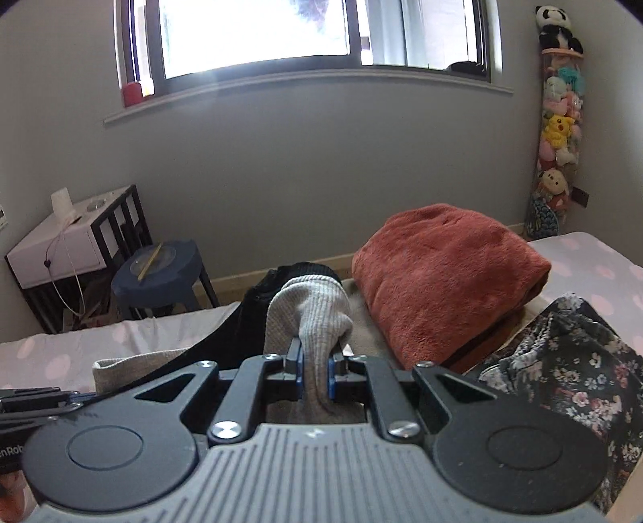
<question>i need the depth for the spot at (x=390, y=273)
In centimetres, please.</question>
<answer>~37.8 centimetres</answer>
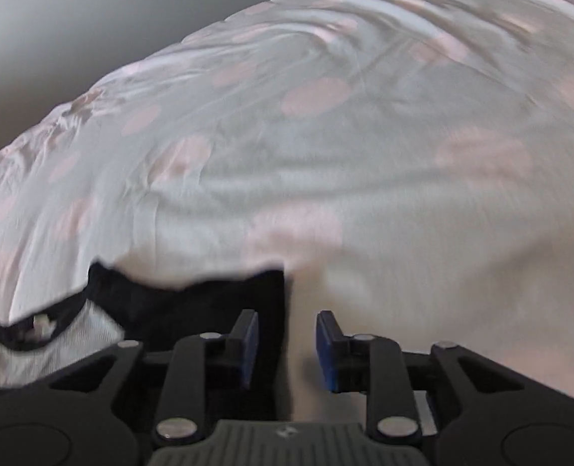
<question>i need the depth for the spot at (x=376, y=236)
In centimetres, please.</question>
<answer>~22.9 centimetres</answer>
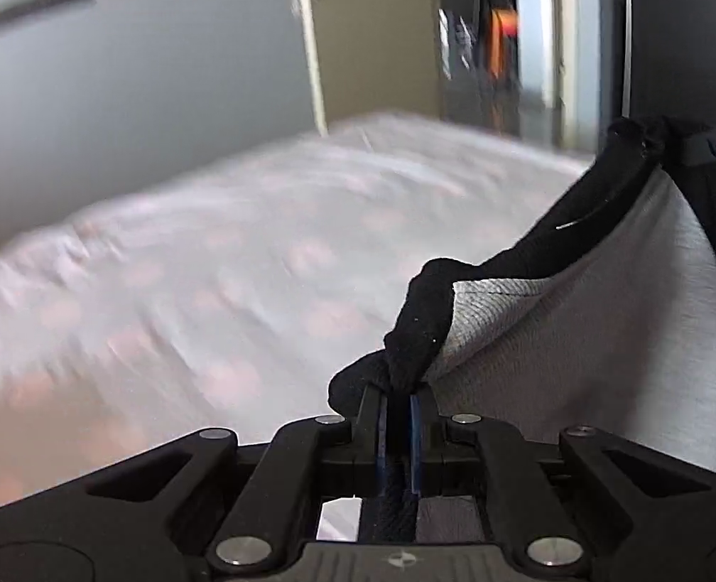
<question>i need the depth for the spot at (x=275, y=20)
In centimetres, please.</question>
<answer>~175.9 centimetres</answer>
